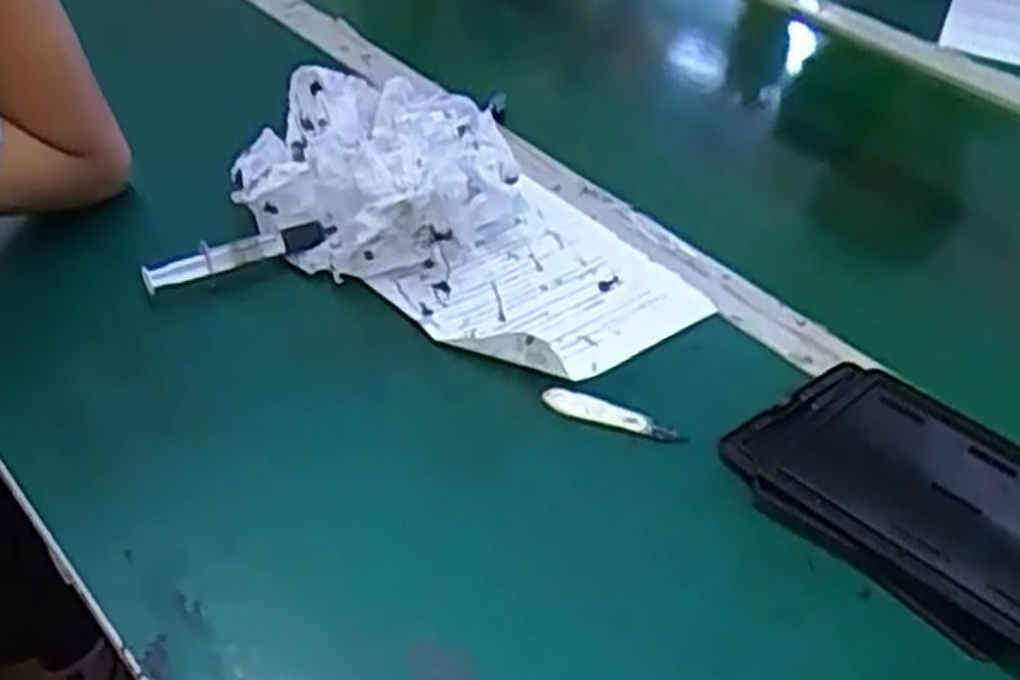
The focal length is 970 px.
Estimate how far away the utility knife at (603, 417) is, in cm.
53.0
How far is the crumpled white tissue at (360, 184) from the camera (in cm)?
63.2
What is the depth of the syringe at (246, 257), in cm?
59.3
